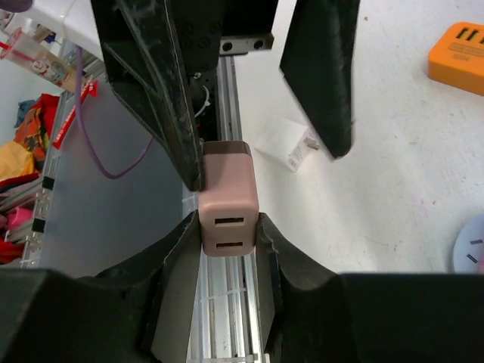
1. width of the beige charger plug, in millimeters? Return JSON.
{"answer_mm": 24}
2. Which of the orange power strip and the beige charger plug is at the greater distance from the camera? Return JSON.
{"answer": "orange power strip"}
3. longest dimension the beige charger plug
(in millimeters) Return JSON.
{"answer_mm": 55}
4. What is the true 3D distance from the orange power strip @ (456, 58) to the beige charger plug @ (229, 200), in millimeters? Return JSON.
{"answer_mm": 299}
